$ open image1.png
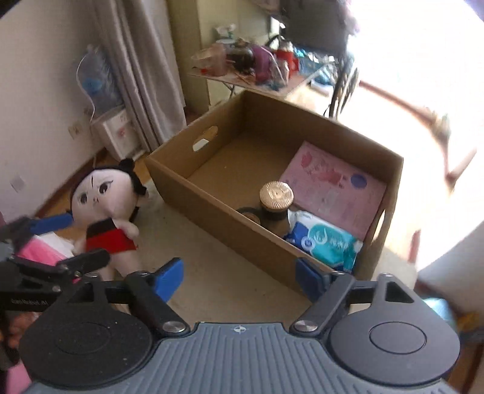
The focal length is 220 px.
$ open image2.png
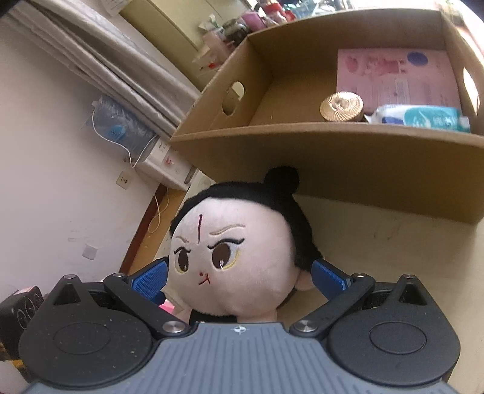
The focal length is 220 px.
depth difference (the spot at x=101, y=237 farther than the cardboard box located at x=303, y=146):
38.5 inches
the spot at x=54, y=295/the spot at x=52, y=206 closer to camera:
the spot at x=54, y=295
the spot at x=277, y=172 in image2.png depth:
8.1 inches
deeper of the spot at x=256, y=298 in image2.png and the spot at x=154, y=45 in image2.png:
the spot at x=154, y=45 in image2.png
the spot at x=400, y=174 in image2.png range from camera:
5.7 inches
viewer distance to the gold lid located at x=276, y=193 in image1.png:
13.7 inches
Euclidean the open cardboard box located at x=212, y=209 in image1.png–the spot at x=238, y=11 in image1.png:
56.8 inches
